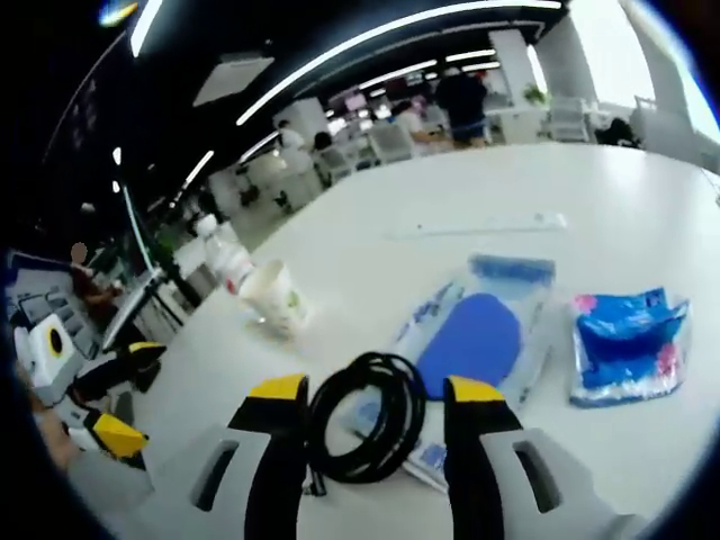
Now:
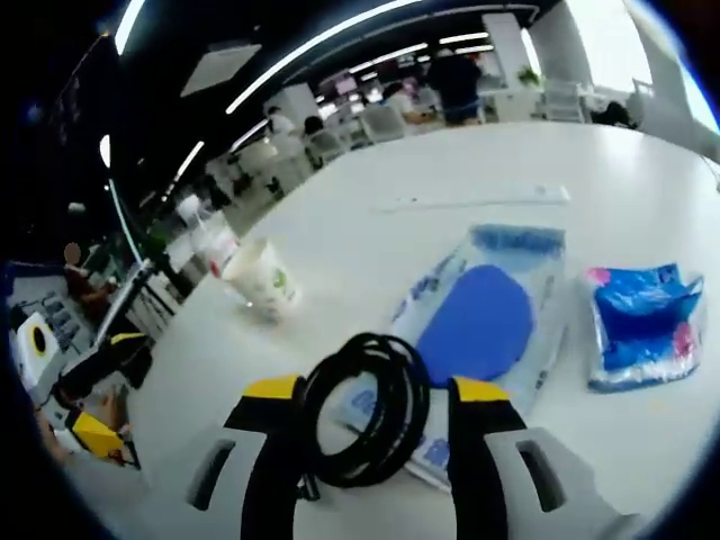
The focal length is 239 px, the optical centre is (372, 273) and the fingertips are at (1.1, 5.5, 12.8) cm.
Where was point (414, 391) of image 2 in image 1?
[413, 403]
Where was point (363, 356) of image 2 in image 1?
[369, 371]
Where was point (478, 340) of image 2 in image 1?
[471, 359]
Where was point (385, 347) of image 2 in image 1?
[388, 364]
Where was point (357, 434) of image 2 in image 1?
[362, 439]
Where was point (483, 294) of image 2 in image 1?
[478, 319]
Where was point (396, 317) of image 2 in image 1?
[399, 338]
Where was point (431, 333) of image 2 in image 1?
[430, 353]
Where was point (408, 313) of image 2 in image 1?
[411, 335]
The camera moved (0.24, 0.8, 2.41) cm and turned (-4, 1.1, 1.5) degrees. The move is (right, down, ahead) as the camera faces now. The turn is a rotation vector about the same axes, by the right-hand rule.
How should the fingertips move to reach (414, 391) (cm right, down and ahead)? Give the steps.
Same point in image 1: (413, 403)
Lens distortion: too large to triangulate
Depth by eye ~ 13.3 cm
Right of the camera ~ 2.6 cm
Down from the camera ~ 7.3 cm
From the fingertips = (right, down, depth) - fingertips = (2.6, 7.3, 13.3) - (1.1, 5.5, 12.8) = (1.5, 1.8, 0.5) cm
Between the fingers? maybe
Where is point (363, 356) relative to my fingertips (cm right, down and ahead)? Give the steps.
Same point in image 1: (369, 371)
Lens distortion: small
With the camera's turn undone = (369, 371) rotated by (4, -1.1, -1.5) degrees = (367, 352)
Shift in x = 367 - 363 = 4 px, too small to triangulate
Depth by eye ~ 17.0 cm
Right of the camera ~ -0.6 cm
Down from the camera ~ 6.1 cm
From the fingertips = (right, down, depth) - fingertips = (-0.6, 6.1, 17.0) - (1.1, 5.5, 12.8) = (-1.7, 0.6, 4.2) cm
Between the fingers? no
